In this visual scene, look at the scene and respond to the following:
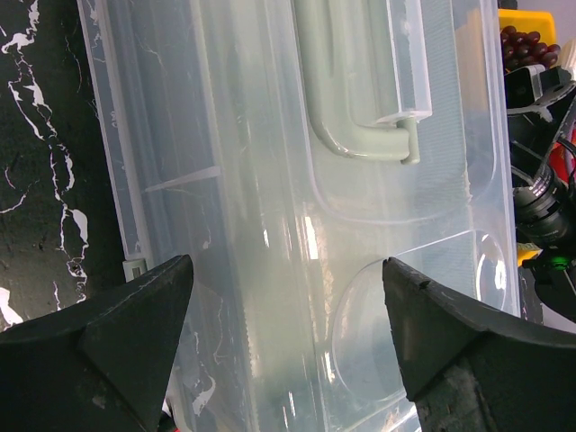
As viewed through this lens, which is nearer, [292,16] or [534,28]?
[292,16]

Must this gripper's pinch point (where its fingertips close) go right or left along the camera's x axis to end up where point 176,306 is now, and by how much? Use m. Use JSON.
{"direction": "left", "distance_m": 0.040}

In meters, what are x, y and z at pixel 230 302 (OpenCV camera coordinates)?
(-0.021, 0.030, 0.127)

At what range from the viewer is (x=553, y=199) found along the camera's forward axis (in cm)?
31.9

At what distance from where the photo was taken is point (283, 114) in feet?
0.43

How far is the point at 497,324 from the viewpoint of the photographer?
3.07 inches

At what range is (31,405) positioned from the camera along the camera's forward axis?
0.200 feet

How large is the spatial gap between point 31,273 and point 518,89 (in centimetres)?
46.2

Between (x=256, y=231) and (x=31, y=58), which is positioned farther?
(x=31, y=58)

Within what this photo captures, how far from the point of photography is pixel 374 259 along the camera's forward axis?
15.9 cm

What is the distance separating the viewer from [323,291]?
0.467 feet

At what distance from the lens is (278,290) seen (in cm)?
13.0

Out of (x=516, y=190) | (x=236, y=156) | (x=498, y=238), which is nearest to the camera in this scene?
(x=236, y=156)

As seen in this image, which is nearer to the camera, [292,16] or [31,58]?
[292,16]

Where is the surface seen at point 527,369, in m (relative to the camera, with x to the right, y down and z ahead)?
(0.040, 0.025, 0.058)

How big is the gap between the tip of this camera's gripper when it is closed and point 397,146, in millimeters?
74

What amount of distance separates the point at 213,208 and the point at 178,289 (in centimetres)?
3.4

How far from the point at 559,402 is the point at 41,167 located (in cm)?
31.7

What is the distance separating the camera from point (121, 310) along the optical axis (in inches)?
3.51

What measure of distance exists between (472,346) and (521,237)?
357mm

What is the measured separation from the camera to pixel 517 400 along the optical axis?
0.06 m

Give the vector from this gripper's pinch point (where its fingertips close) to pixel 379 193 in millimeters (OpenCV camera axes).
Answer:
(43, -31, 10)

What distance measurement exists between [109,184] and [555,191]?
0.39 m

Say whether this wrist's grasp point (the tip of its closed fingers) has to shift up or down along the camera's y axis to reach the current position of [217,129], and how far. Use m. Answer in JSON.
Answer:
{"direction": "up", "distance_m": 0.050}

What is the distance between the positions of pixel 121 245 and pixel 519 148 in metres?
0.33

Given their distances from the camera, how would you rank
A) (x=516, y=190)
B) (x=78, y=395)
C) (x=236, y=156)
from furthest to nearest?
(x=516, y=190), (x=236, y=156), (x=78, y=395)

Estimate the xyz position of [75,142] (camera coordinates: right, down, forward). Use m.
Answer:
(-0.169, -0.060, 0.274)
